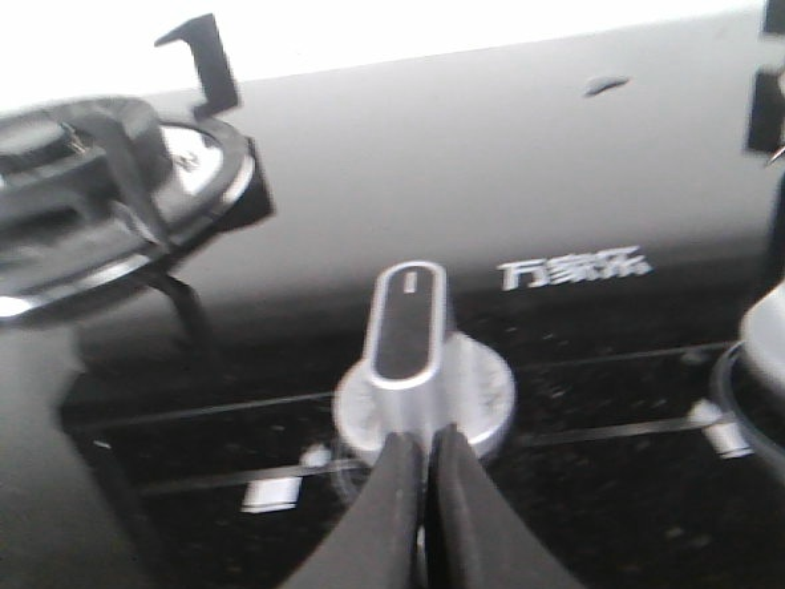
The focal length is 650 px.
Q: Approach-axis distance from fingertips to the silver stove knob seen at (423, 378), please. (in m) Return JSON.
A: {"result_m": 0.017}
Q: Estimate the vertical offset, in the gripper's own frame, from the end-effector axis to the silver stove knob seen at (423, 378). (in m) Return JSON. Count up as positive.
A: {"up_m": 0.011}
